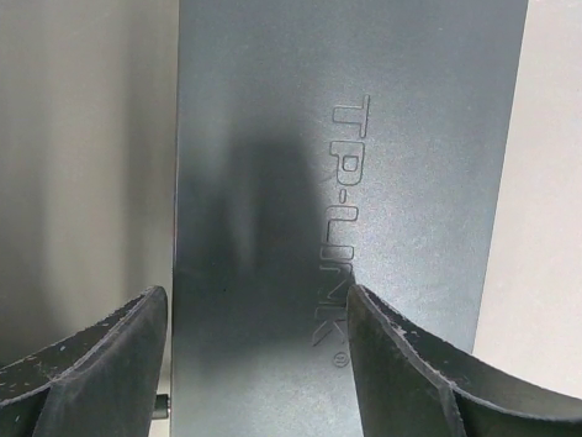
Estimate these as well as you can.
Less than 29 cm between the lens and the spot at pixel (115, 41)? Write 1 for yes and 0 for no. 1
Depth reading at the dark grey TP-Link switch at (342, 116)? Roughly 14.2 cm
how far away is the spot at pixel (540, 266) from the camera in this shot Roughly 18.9 cm
